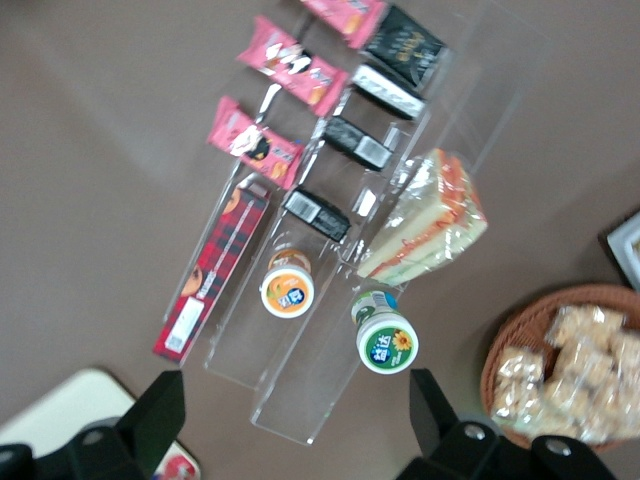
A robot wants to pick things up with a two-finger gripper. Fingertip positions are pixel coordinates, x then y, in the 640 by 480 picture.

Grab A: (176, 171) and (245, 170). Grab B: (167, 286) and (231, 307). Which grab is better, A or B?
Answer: B

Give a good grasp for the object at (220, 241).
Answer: [[189, 259], [236, 283]]

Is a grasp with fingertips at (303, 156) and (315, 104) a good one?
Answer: No

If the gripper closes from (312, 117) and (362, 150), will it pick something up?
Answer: No

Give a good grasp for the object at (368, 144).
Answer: [[341, 165], [366, 123]]

